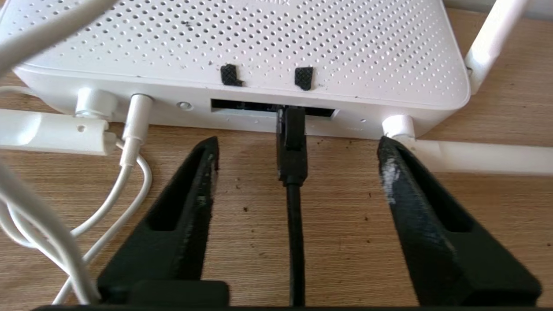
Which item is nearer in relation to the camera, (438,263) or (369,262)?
(438,263)

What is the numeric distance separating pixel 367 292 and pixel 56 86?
147 mm

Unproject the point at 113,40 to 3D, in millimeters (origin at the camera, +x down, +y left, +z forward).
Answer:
(-43, 61, 108)

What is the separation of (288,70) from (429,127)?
0.256ft

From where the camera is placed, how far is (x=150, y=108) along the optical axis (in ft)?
0.367

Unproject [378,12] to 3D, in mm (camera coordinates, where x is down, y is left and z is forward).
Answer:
(-66, -47, 132)

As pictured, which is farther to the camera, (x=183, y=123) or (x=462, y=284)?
(x=183, y=123)

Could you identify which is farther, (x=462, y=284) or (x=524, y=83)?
(x=524, y=83)

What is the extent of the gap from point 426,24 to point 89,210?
0.170 m

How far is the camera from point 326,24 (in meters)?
0.115

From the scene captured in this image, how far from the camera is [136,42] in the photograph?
0.357 ft

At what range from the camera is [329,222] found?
0.424 feet

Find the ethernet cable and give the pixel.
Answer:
[294,206]

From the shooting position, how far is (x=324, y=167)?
0.140 m

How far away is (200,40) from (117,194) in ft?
0.223

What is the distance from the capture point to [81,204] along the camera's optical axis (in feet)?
0.382

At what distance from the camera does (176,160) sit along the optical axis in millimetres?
130

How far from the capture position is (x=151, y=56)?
10.8cm
